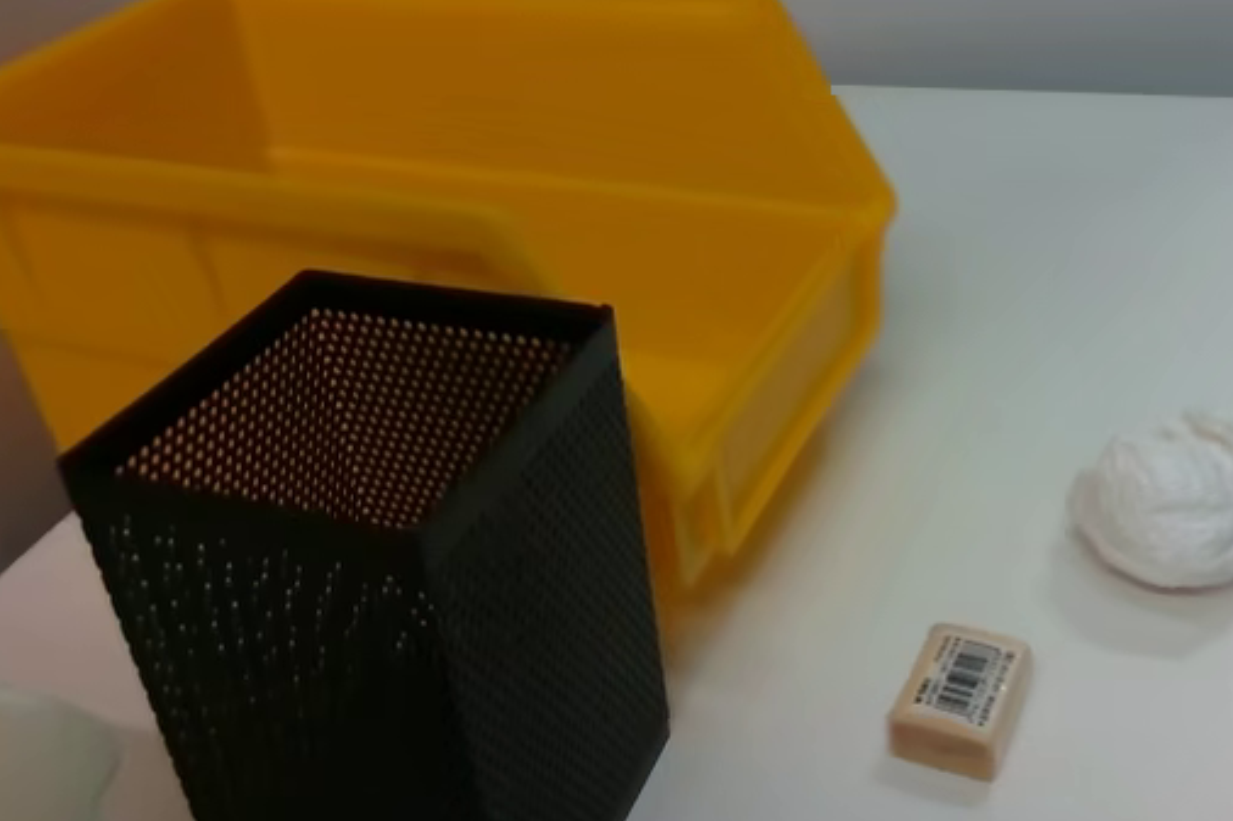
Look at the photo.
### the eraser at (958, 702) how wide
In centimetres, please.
Approximately 2.3 cm.

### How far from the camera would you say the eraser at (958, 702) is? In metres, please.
Approximately 0.311 m.

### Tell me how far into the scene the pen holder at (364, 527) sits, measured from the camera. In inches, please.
Approximately 8.9 in.

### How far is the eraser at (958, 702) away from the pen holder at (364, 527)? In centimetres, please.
Approximately 14.5 cm.

